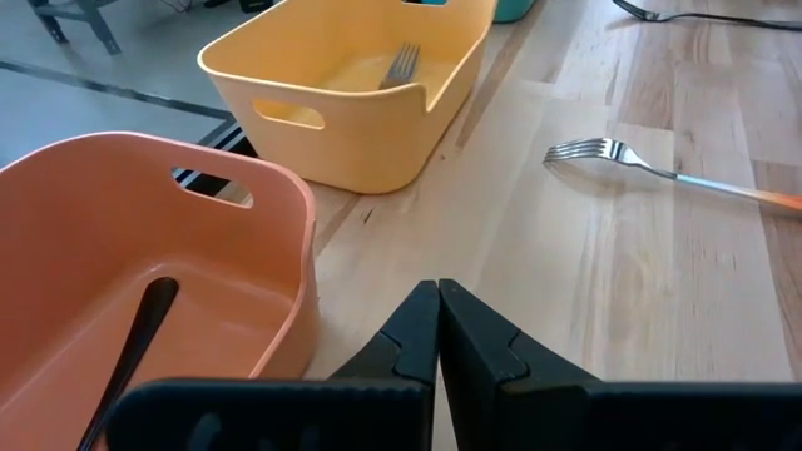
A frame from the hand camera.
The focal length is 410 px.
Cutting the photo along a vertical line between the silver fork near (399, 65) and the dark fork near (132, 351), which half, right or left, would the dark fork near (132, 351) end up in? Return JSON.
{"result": "left"}
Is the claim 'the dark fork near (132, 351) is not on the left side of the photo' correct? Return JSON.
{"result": "no"}
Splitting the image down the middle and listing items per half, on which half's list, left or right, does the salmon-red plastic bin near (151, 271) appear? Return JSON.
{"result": "left"}
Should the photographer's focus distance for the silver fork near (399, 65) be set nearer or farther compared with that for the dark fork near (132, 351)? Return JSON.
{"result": "farther"}
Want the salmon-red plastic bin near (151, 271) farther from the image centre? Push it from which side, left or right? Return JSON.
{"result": "right"}
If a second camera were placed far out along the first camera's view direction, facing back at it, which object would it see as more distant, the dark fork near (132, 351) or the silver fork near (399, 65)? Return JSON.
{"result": "the dark fork"}
